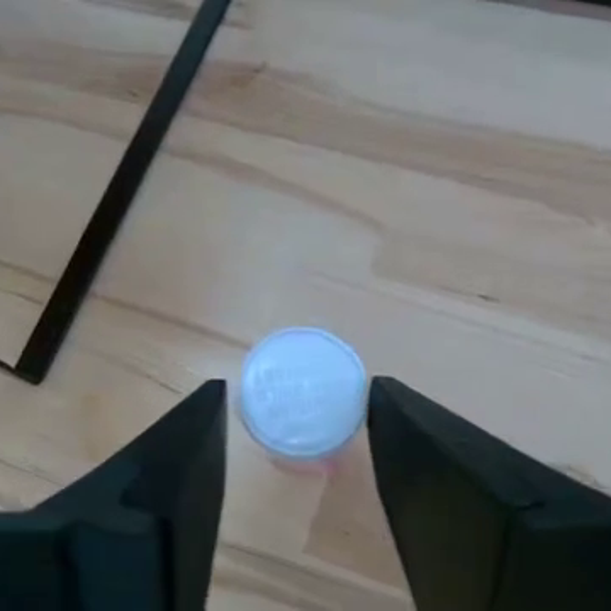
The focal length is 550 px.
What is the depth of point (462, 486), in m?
0.067
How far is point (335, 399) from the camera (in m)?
0.103
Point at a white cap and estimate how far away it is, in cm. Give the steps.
Location: (302, 381)
Edges: (241, 393), (364, 393)
Apparent size = 364 - 241 = 123 px
Physical size ≈ 2.3 cm
Depth = focal length * physical size / apparent size = 550 * 2.3 / 123 = 10.3 cm
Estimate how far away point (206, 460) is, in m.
0.081
